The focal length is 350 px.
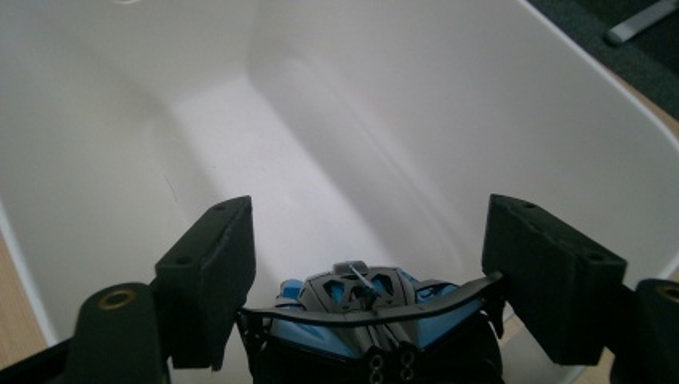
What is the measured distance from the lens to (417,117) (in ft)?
0.738

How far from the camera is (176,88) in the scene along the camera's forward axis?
0.260m

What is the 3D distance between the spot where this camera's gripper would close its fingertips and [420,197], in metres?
0.150

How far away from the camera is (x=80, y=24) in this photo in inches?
7.43

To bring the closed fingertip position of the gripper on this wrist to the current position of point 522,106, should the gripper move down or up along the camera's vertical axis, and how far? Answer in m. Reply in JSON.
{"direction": "up", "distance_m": 0.044}

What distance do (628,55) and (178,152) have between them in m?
1.599

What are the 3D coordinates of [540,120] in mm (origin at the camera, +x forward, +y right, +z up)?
(149, 87, 31)

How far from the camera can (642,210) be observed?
118mm

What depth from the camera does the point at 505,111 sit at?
16.2 centimetres

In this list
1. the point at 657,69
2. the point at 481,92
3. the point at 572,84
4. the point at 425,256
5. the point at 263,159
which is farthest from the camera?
the point at 657,69

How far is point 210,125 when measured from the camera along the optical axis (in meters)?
0.267

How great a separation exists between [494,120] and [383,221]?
0.106 meters

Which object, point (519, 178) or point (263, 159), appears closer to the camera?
point (519, 178)

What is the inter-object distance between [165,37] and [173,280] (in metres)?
0.218

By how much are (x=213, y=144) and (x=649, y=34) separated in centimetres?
172.1

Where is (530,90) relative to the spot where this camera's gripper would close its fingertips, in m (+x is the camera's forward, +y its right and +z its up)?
(0.034, 0.072, 0.049)

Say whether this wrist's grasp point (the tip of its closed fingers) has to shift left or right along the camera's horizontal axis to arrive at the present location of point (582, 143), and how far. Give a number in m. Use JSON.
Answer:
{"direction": "right", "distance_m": 0.087}

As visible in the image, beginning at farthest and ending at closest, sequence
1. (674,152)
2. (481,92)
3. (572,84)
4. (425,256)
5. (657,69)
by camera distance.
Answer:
(657,69) > (425,256) > (481,92) > (572,84) > (674,152)

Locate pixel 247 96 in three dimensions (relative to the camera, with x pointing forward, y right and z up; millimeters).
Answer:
(280, -74, 76)

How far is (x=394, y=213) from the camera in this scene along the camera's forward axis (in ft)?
0.826

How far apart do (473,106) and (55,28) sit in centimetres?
22.0

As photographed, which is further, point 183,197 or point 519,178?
point 183,197

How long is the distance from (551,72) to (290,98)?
7.57 inches

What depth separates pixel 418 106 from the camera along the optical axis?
8.57 inches

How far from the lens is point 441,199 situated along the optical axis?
0.802ft

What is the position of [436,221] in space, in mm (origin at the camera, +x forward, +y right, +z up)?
(248, 69, -21)
